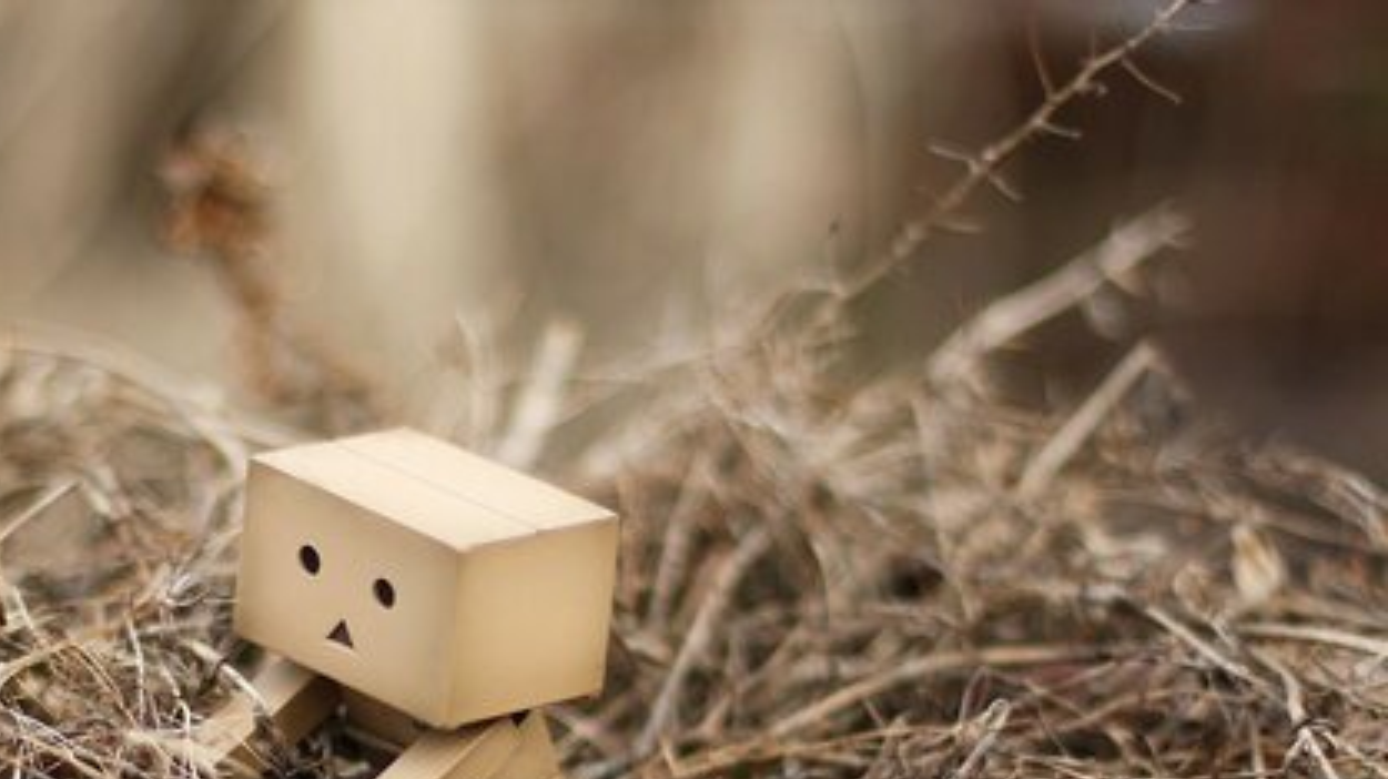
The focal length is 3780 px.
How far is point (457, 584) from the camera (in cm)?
49.4
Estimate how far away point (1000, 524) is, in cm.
63.1
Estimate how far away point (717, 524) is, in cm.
63.5
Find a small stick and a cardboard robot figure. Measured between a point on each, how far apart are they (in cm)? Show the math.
Small stick: at (1086, 421), depth ≈ 65.8 cm
Cardboard robot figure: at (417, 627), depth ≈ 50.1 cm
Gap in the image plane ≈ 12.4 cm
Depth gap = 65.8 - 50.1 = 15.7 cm
Straight-line distance = √(gap in the image plane² + depth gap²) = √(12.4² + 15.7²) = 20.0 cm
